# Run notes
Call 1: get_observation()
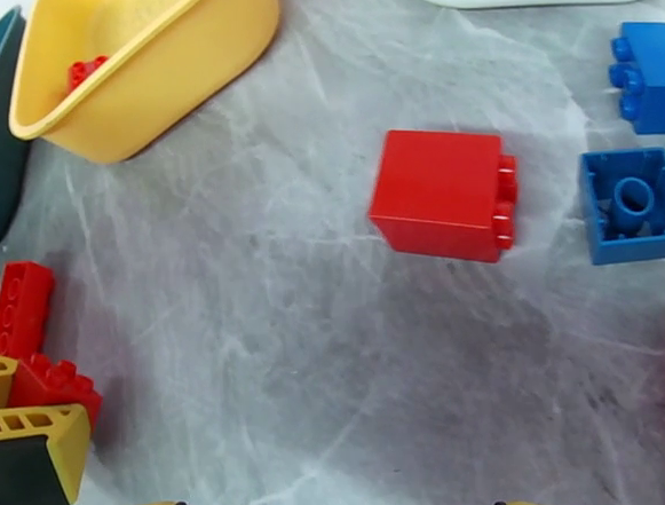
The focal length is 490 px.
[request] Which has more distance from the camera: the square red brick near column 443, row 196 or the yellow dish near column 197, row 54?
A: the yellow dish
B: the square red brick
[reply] A: the yellow dish
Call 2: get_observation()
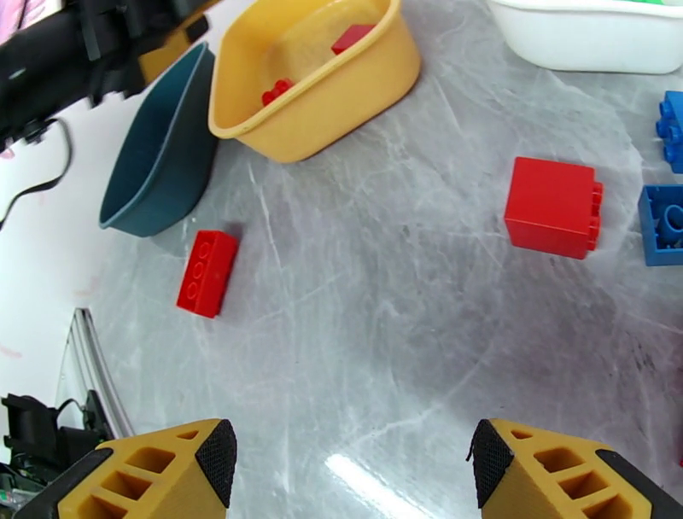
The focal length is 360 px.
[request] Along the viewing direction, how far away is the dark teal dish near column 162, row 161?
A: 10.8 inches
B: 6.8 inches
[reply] A: 10.8 inches
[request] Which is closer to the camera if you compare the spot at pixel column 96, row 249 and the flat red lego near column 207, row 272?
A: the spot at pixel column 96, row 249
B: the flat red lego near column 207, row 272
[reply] B: the flat red lego near column 207, row 272
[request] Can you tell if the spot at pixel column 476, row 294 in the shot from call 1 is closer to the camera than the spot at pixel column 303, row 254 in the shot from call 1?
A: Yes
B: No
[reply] A: Yes
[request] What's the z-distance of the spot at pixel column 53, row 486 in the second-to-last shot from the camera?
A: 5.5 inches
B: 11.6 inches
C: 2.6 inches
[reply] A: 5.5 inches
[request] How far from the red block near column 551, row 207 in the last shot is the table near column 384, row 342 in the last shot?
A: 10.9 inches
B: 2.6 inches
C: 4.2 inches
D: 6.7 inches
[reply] C: 4.2 inches
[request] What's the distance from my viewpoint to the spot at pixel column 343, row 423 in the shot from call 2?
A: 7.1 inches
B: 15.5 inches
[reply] A: 7.1 inches
